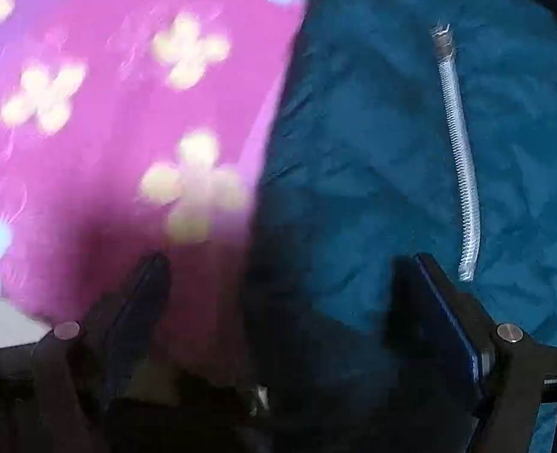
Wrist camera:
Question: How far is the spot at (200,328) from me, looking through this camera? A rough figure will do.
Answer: about 12 centimeters

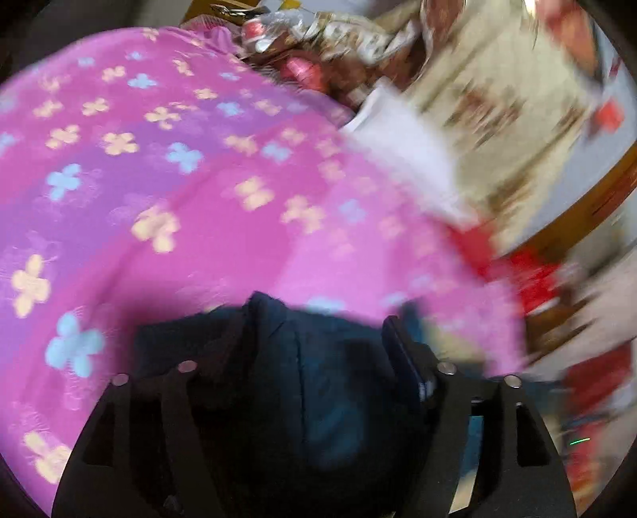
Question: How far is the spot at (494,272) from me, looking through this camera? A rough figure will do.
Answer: about 71 centimeters

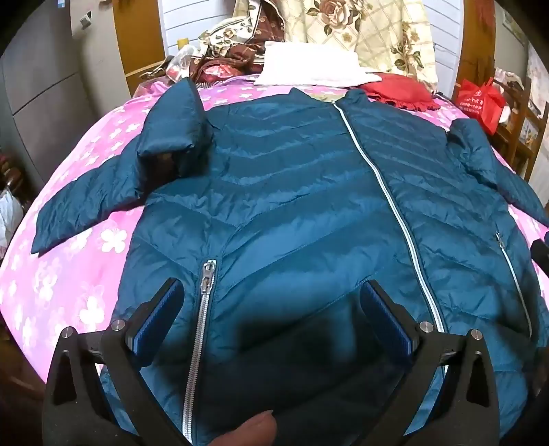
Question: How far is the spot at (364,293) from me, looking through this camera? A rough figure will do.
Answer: about 10 centimeters

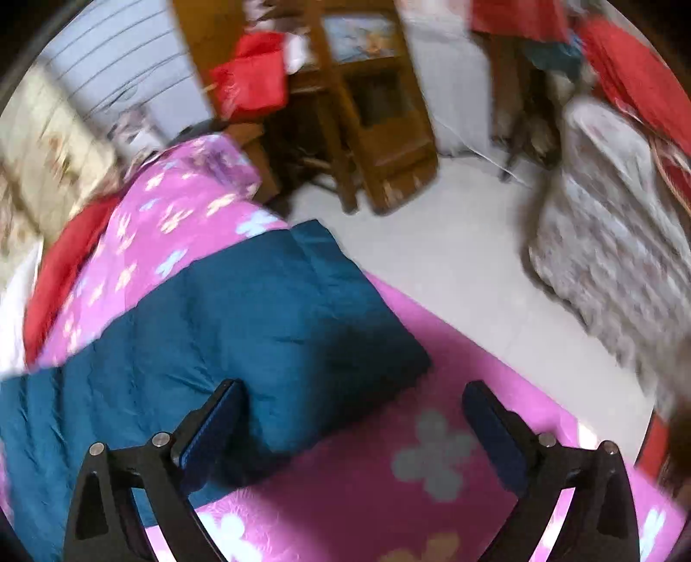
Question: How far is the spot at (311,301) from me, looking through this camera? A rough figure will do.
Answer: about 15 centimeters

